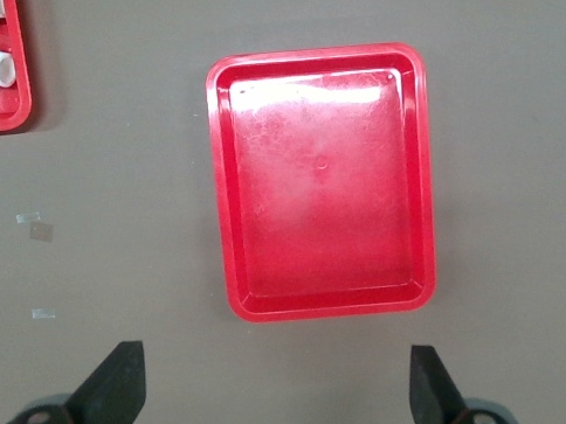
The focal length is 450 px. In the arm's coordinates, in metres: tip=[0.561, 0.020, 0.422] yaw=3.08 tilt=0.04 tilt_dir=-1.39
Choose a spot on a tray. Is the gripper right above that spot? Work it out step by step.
Tray: at (326, 182)
Going straight down, the gripper lands at: (303, 209)
Offset right in the image ≈ 0.031 m
Offset up in the image ≈ 0.034 m
Image right, in the arm's axes = (cos(yaw), sin(yaw)) = (cos(3.08), sin(3.08)) = (-0.998, 0.062)
Image up, in the arm's axes = (-sin(yaw), cos(yaw)) = (-0.062, -0.998)
Move = offset right * image right + offset up * image up = 0.031 * (-0.998, 0.062) + 0.034 * (-0.062, -0.998) = (-0.033, -0.032) m
Target = tip + move = (0.561, 0.020) + (-0.033, -0.032) = (0.528, -0.012) m
Distance to move = sqrt((-0.033)^2 + (-0.032)^2) = 0.046 m
Lined up (within 0.02 m)? 0.046 >= 0.02, so no
